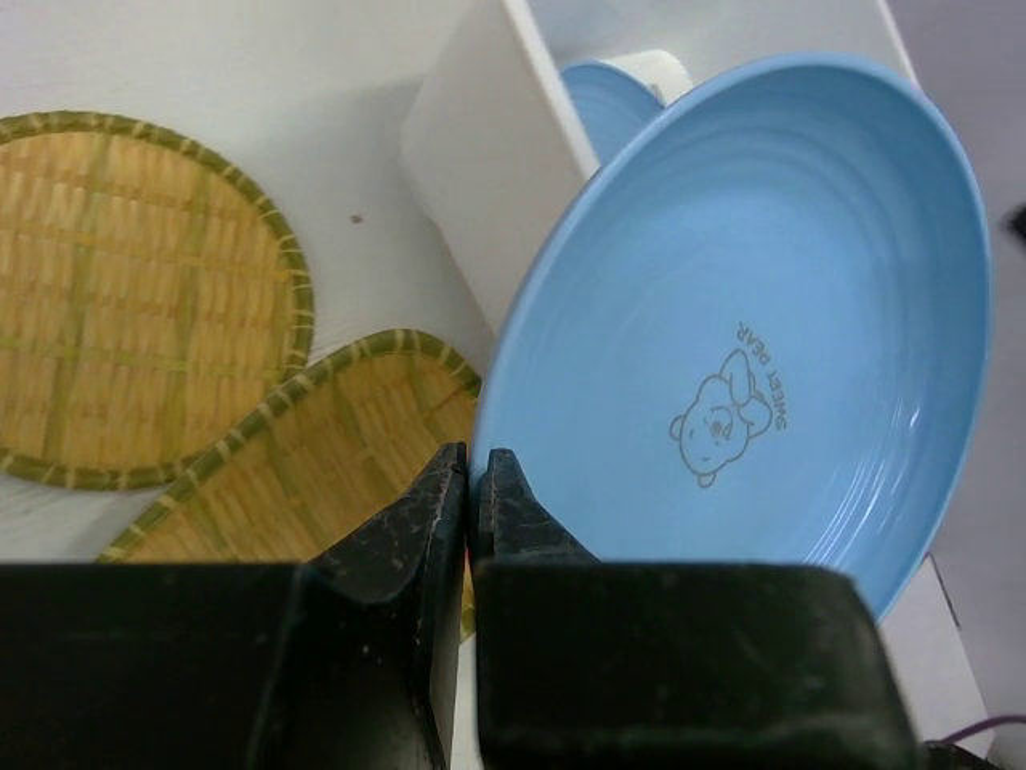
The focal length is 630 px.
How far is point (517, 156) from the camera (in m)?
0.29
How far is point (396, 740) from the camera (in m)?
0.07
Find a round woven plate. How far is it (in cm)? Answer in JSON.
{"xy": [157, 295], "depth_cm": 30.9}
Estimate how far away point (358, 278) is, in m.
0.38
